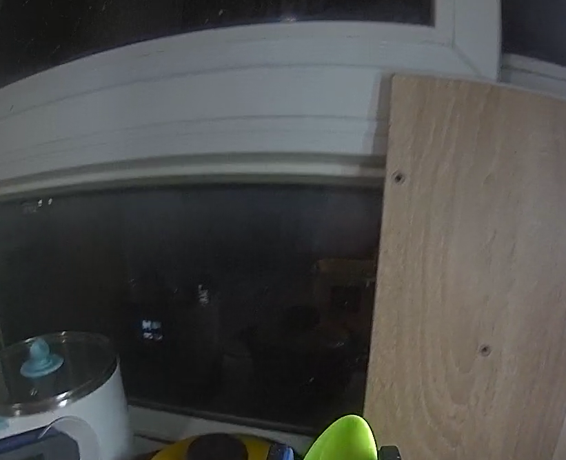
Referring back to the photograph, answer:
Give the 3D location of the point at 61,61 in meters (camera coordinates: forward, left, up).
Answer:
(0.447, 0.270, 0.225)

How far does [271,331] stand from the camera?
0.456 m

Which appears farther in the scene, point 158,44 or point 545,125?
point 158,44

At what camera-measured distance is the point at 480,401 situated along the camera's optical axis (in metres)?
0.285

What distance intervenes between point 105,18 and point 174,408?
0.497 metres

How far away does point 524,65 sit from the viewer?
1.068 feet

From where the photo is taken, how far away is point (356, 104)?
1.093 ft

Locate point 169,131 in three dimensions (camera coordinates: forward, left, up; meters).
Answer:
(0.381, 0.104, 0.095)

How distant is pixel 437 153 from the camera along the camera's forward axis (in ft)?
0.956

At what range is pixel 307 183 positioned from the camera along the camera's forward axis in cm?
40.7

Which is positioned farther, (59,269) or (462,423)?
(59,269)

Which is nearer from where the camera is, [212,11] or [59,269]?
[212,11]

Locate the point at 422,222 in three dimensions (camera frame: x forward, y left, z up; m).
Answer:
(0.297, -0.099, 0.008)

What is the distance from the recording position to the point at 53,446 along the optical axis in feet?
0.497

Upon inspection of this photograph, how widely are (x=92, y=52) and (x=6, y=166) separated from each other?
0.167m

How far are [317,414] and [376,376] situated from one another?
0.178m

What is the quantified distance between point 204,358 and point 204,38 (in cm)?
35.3

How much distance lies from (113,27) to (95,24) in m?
0.033

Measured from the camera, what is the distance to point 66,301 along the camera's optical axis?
0.528 m

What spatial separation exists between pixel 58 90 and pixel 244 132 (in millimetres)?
234

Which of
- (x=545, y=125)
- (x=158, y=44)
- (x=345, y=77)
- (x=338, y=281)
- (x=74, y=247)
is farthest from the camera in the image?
(x=74, y=247)

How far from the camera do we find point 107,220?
19.22 inches

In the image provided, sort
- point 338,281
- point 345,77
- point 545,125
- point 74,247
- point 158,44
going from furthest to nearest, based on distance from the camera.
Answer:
point 74,247 → point 338,281 → point 158,44 → point 345,77 → point 545,125
